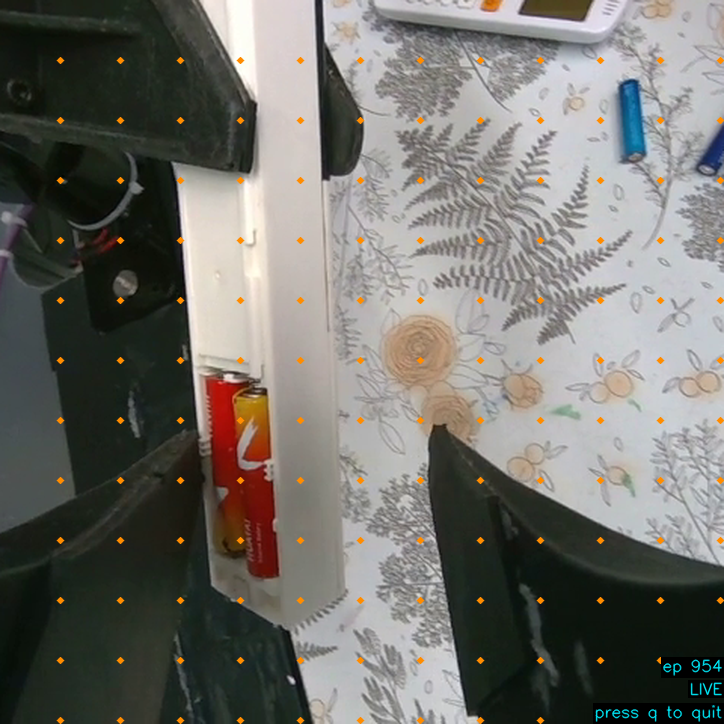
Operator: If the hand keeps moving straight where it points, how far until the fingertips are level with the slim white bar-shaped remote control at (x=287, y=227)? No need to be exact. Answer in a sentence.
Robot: Measured along the approach axis, the fingertips are short of the slim white bar-shaped remote control at (x=287, y=227) by 2cm.
